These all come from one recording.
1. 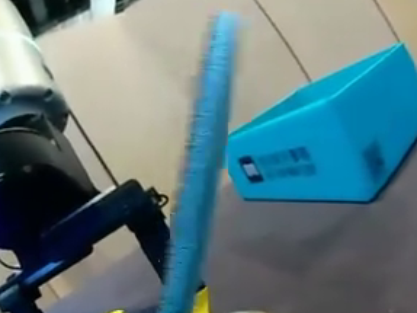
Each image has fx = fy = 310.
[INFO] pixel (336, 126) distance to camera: 13.9 inches.
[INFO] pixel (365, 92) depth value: 14.8 inches.
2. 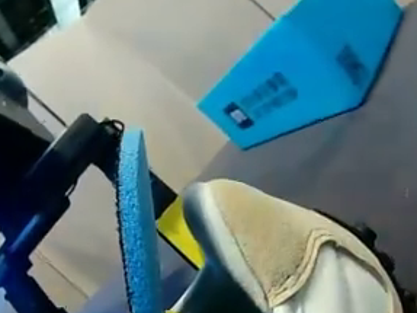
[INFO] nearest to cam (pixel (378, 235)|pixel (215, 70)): Pixel (378, 235).
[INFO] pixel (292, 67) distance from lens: 15.0 inches.
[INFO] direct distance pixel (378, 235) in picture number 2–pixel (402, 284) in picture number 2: 1.9 inches.
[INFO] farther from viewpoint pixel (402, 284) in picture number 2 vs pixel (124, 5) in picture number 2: Pixel (124, 5) in picture number 2.
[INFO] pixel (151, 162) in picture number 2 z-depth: 64.9 inches.
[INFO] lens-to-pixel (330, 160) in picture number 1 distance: 15.4 inches.
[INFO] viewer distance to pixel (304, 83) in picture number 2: 15.4 inches.
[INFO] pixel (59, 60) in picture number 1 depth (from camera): 59.3 inches.
